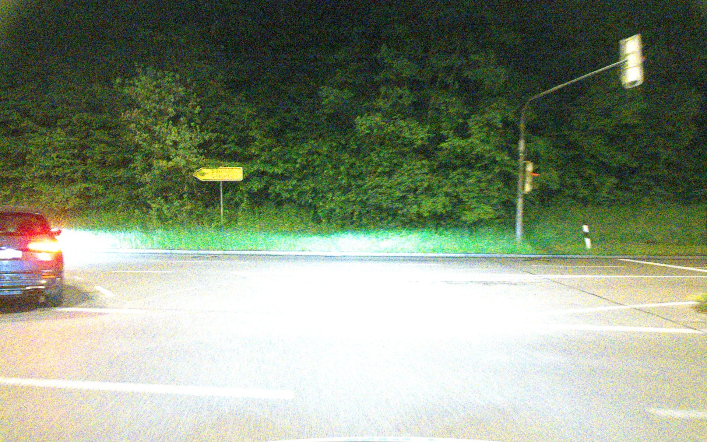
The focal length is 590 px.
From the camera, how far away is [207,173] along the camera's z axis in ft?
78.8

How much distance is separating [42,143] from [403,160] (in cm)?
1513

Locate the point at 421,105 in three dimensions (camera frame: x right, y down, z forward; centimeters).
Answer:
(280, -480, 2687)

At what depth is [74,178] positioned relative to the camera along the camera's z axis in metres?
25.4

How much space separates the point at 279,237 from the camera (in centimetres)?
2256

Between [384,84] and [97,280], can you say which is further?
[384,84]

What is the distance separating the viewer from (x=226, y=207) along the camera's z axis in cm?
2533

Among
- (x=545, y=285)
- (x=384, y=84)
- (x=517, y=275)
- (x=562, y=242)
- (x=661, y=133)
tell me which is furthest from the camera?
(x=661, y=133)

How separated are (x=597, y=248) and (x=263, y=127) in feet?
47.7

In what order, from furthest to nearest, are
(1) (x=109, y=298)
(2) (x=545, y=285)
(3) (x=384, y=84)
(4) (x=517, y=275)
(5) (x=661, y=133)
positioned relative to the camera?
(5) (x=661, y=133) > (3) (x=384, y=84) > (4) (x=517, y=275) > (2) (x=545, y=285) > (1) (x=109, y=298)

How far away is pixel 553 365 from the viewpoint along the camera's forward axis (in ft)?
20.6

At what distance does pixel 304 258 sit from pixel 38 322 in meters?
12.9

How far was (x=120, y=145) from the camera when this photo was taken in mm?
25337

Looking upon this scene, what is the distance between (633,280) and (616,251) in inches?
352

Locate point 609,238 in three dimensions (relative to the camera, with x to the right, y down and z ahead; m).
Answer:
(10.51, 0.85, 24.99)

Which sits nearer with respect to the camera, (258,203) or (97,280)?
(97,280)

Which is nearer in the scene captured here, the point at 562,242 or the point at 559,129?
the point at 562,242

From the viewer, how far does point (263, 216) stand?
83.0 feet

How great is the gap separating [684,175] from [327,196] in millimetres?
16455

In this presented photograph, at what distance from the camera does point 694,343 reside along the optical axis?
745 cm

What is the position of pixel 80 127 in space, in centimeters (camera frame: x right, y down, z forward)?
(-1211, -370, 2585)

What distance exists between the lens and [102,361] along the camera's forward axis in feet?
20.4

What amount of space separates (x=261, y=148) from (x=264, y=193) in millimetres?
2035
